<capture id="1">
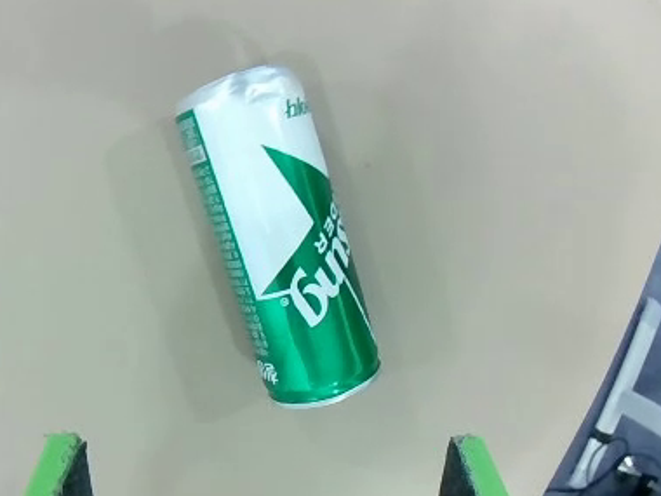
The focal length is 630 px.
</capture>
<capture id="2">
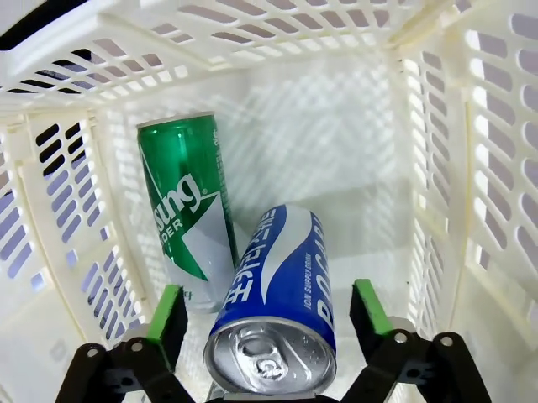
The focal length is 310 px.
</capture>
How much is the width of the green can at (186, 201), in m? Approximately 0.049 meters.
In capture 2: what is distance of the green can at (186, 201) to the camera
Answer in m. Estimated at 0.176 meters.
